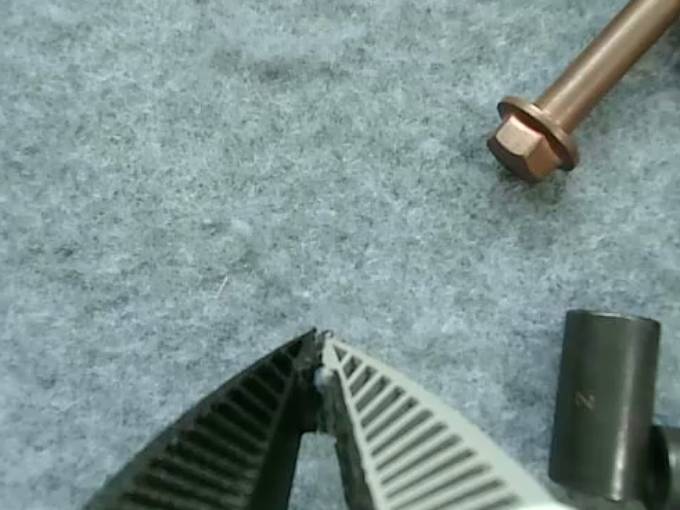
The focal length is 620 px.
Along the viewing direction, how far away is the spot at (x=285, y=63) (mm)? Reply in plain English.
Relative to the camera, the spot at (x=285, y=63) sits at a depth of 149 mm.
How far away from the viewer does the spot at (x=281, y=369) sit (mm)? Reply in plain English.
Seen from the camera, the spot at (x=281, y=369) lies at a depth of 118 mm.
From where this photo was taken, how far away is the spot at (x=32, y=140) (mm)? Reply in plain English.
The range from the camera to the spot at (x=32, y=140) is 157 mm.
